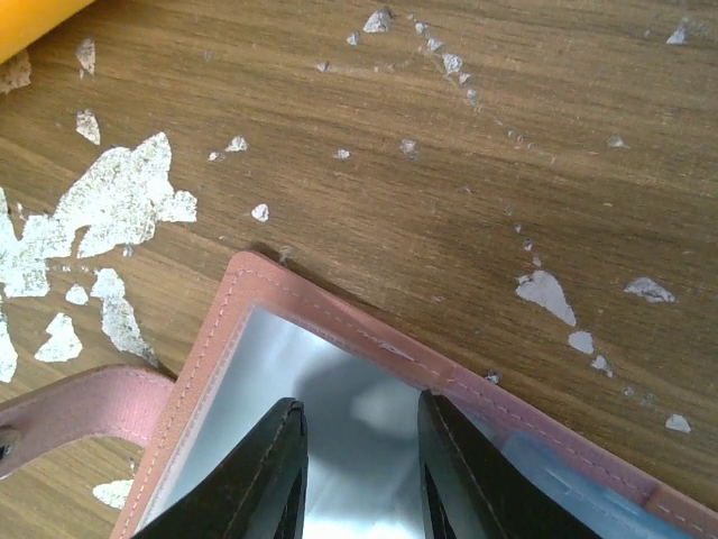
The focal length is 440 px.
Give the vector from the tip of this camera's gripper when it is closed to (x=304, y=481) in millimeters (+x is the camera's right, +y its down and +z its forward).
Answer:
(-13, 14, 2)

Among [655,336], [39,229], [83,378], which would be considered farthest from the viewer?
[39,229]

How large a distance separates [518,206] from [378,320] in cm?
3.9

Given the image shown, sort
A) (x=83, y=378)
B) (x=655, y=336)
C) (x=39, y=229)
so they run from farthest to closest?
(x=39, y=229) → (x=83, y=378) → (x=655, y=336)

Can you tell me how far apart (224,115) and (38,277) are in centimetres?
7.7

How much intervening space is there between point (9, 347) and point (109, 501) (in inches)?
2.22

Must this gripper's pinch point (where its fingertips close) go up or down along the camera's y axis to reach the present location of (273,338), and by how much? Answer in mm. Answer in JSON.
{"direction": "up", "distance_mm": 17}

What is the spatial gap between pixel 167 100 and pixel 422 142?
0.07 metres

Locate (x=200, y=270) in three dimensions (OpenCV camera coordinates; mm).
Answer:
(-42, 0, 113)

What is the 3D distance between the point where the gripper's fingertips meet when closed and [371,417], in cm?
0.3

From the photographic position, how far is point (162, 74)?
0.11 meters

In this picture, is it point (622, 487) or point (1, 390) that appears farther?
point (1, 390)

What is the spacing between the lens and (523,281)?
0.302 feet

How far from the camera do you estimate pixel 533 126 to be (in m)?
0.09

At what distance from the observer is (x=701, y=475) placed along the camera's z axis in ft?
0.28

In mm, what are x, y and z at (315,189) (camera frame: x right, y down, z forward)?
(-11, -19, 104)

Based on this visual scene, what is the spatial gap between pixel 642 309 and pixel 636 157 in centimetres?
3.0

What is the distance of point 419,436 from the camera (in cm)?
9.6

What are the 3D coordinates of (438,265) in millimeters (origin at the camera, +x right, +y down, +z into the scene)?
(17, -1, 97)

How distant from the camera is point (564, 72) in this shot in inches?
3.46

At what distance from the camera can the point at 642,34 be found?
0.08 meters

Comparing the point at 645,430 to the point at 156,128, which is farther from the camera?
the point at 156,128

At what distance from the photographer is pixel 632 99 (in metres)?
0.09

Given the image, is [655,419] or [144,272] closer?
[655,419]

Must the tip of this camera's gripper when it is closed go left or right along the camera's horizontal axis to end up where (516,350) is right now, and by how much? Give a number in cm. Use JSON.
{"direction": "right", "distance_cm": 3.3}

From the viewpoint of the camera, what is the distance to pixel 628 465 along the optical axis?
87 millimetres

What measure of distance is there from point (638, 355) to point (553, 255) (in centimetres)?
2.6
